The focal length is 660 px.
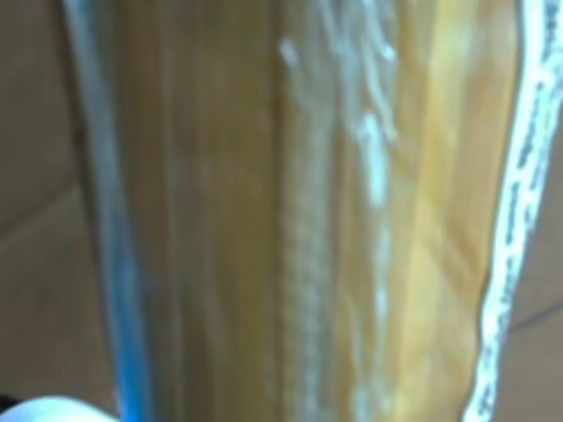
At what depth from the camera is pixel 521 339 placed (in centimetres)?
24.7

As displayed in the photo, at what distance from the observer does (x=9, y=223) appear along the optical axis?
0.697 ft

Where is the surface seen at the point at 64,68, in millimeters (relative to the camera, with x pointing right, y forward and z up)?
(-59, 181, 39)

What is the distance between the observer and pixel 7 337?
24.1 centimetres

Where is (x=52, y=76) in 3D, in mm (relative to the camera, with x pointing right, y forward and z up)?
(-63, 182, 37)

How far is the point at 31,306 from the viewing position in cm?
23.3

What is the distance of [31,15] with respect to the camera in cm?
17.2

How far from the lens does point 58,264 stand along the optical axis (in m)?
0.222

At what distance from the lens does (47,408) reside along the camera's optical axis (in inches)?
6.05

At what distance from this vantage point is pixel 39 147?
0.196 m

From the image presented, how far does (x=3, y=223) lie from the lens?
212mm

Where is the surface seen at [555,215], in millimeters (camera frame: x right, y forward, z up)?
(89, 212, -1)
